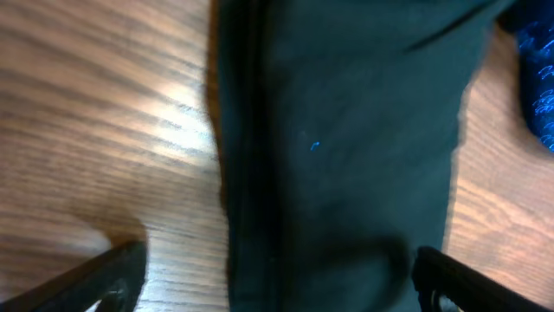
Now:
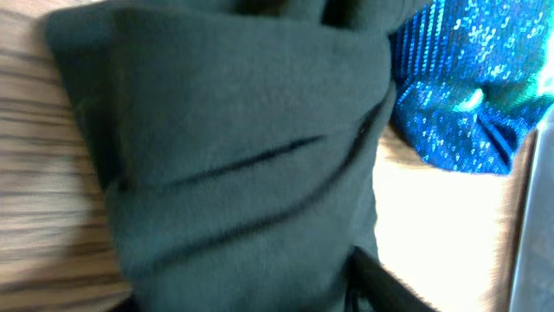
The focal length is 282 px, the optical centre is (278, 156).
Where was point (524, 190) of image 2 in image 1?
out of view
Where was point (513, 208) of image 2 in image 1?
out of view
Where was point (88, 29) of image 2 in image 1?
out of view
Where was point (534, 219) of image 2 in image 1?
out of view
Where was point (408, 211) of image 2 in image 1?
[509, 187]
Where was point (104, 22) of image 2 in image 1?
out of view
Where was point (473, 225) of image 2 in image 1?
out of view
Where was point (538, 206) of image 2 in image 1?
out of view
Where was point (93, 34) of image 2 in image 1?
out of view
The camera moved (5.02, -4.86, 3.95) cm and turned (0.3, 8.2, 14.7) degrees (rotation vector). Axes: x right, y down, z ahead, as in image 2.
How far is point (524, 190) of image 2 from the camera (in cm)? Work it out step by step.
Match in image 1: out of view, so can't triangulate
Estimated depth ≈ 28.3 cm
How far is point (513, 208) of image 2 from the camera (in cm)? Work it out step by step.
Match in image 1: out of view, so can't triangulate
Estimated depth ≈ 28.3 cm
